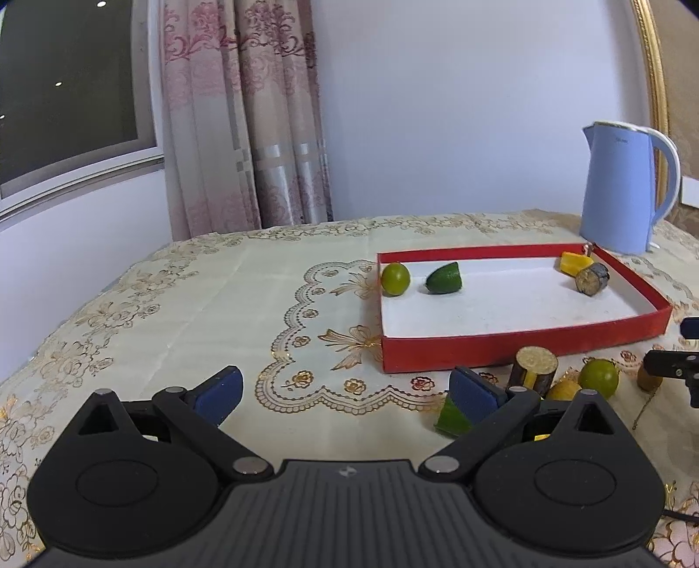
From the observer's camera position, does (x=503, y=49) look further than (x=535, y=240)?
Yes

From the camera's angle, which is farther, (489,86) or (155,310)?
(489,86)

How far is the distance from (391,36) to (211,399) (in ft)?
4.54

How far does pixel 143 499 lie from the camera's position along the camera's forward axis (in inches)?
1.70

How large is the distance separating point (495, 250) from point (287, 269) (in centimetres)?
29.2

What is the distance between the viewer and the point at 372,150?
1241 mm

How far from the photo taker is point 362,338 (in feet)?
1.00

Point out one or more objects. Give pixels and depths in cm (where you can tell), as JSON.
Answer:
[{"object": "blue electric kettle", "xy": [623, 203]}, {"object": "red tray", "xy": [520, 340], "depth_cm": 22.6}, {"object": "embroidered cloth", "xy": [210, 314], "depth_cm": 37.1}, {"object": "dark cut cylinder", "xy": [592, 278], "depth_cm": 30.1}]

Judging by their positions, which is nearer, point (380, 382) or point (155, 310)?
point (380, 382)

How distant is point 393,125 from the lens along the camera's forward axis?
3.814 feet

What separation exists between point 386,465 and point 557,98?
136.1cm

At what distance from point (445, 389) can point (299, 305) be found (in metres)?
0.20

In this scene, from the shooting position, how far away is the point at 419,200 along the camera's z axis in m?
1.26

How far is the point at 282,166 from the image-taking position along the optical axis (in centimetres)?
92.3

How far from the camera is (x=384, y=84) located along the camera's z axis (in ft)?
3.60

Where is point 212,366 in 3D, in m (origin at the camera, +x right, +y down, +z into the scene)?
(-0.126, 0.071, 0.282)

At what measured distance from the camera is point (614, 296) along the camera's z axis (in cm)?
30.2

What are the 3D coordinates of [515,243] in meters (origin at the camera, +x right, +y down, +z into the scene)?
(0.277, -0.078, 0.485)
